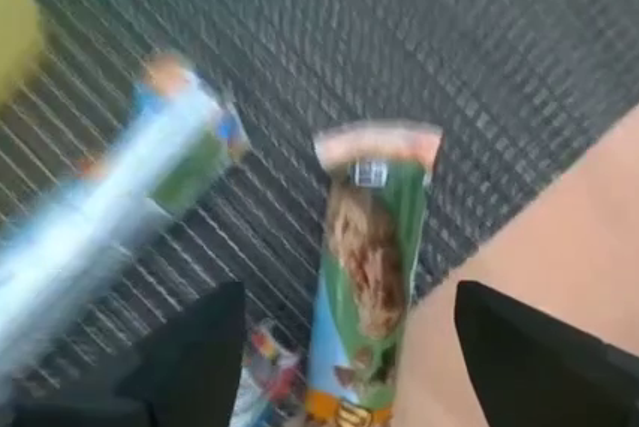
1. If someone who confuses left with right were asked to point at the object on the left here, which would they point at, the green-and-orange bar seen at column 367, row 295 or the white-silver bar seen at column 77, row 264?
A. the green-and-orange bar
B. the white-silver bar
A
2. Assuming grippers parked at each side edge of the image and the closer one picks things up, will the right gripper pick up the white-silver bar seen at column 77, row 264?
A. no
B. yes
A
